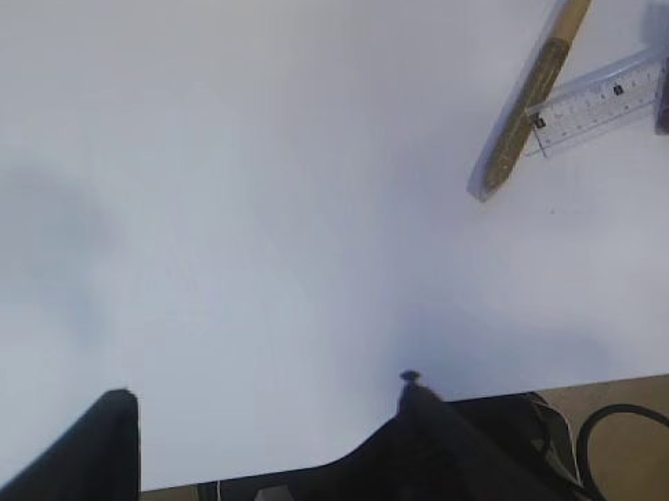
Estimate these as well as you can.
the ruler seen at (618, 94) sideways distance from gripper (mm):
right 203
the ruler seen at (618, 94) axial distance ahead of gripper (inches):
11.8
